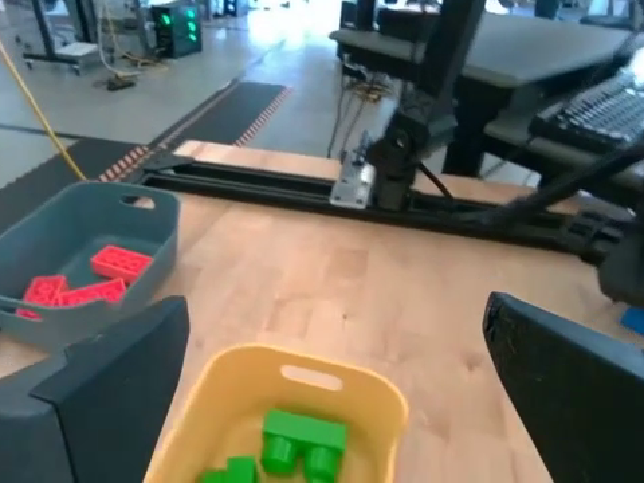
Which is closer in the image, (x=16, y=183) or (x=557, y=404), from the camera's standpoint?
(x=557, y=404)

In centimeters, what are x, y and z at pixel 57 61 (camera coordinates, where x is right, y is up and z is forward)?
(-235.4, 160.4, 370.3)

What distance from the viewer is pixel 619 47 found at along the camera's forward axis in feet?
3.183

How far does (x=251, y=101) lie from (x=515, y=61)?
9.132 feet

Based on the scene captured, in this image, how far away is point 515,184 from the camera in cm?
74.3

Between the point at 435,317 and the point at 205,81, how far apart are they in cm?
369.9

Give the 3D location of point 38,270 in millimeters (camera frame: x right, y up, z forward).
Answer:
(-310, -32, 453)

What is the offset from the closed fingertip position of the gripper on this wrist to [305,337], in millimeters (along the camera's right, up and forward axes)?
(-21, -78, 333)

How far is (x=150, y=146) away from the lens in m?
2.630

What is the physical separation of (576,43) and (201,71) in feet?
11.540

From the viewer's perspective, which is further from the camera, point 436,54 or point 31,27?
point 31,27

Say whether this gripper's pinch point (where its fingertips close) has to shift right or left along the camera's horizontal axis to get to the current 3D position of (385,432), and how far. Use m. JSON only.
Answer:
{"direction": "right", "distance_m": 0.042}

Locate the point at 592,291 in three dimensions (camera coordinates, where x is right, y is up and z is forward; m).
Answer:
(0.320, -0.060, 0.533)

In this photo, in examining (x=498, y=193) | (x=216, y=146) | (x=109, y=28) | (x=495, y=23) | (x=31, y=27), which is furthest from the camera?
(x=31, y=27)

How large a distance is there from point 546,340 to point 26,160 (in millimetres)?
2943

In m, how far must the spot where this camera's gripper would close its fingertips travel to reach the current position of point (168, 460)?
0.218

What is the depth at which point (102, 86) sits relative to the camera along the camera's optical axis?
346.5 centimetres

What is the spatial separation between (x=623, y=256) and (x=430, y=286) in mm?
187

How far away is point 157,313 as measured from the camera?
0.303 feet

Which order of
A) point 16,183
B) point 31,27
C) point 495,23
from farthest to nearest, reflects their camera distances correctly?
point 31,27
point 16,183
point 495,23

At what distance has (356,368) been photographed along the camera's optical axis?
0.317 metres

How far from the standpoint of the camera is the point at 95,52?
385.1 cm

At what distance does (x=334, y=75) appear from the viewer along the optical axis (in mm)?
3978

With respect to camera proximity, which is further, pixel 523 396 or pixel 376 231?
pixel 376 231

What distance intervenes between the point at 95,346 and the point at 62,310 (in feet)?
1.053

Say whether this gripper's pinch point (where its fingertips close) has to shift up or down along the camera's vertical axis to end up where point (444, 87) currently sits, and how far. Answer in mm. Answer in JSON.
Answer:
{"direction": "up", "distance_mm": 195}

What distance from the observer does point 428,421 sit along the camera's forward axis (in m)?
0.376
